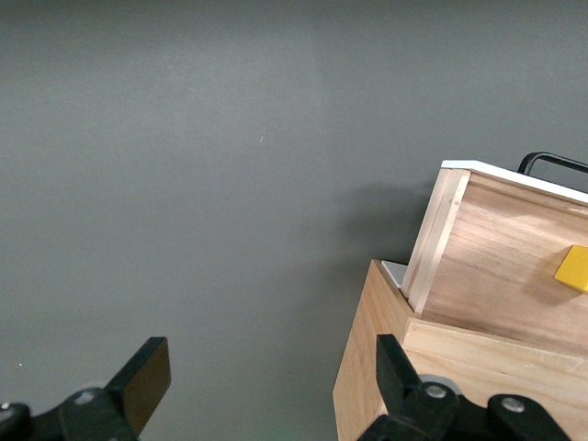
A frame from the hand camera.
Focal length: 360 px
Relative to the jaws, the side-to-side position of the black handle is 29.1 cm right.
Looking through the wrist camera, the vertical separation between the gripper's forward line and the black handle is 11.7 cm up.
Ignoring sideways offset, the black handle is ahead of the fingertips along the approach axis by 24.2 cm.
The lateral move that lines the hand up with the yellow block is 34.6 cm right.
For the fingertips to be even with the yellow block, the arm must advance 26.5 cm.
